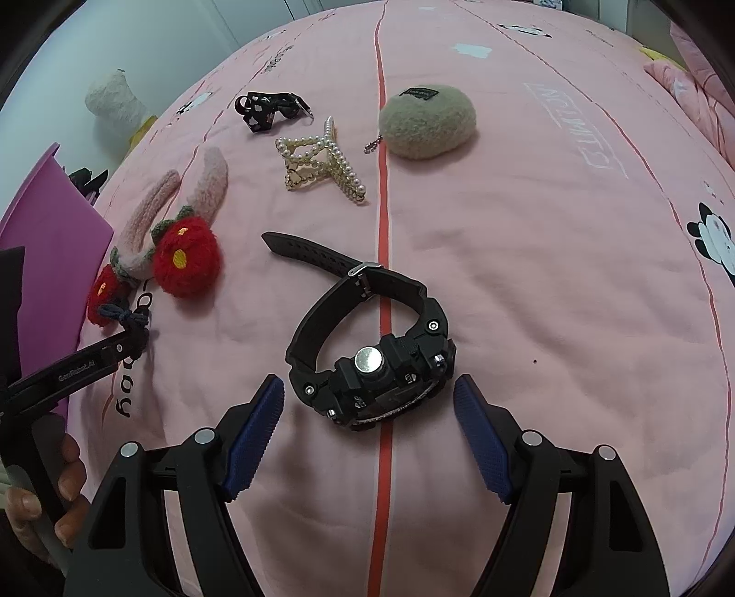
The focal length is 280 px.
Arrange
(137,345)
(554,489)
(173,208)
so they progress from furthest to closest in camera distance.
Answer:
1. (173,208)
2. (137,345)
3. (554,489)

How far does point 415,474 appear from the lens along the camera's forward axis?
0.358 feet

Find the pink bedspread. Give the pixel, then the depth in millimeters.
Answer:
[551, 276], 124 millimeters

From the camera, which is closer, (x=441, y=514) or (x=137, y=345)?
(x=441, y=514)

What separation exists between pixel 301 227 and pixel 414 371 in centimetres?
13.1

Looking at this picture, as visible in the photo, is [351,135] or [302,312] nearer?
[302,312]

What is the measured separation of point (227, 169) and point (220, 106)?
0.853 ft

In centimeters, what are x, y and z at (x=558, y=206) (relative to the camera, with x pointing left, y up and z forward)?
(-11.7, 6.6, 13.7)

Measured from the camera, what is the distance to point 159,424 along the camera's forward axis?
0.147 meters

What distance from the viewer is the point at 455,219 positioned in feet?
0.492

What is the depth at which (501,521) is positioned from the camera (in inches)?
3.54

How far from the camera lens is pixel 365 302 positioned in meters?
0.144

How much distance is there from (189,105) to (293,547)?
0.779 m

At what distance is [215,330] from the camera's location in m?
0.163

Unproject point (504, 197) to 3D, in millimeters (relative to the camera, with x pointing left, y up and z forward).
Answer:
(-82, 71, 147)

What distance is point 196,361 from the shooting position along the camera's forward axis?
15.8cm

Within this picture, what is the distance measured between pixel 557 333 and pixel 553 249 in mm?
48

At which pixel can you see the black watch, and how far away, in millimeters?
(368, 349), 88 millimeters

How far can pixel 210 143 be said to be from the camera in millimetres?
275
